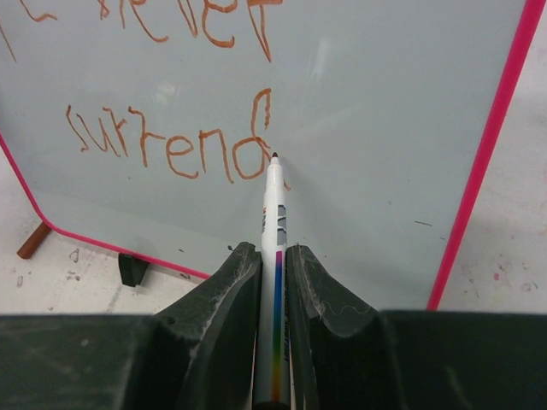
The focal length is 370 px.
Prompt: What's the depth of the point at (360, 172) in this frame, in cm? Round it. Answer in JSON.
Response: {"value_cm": 20}

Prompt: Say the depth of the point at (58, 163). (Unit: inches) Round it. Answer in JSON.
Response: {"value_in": 12}

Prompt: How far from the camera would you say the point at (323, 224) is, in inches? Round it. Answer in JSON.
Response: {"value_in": 9}

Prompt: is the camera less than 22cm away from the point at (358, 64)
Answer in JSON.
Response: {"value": true}

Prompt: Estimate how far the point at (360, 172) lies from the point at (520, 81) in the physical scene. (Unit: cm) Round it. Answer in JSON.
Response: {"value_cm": 26}

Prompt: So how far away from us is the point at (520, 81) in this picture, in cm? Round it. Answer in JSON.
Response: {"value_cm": 34}

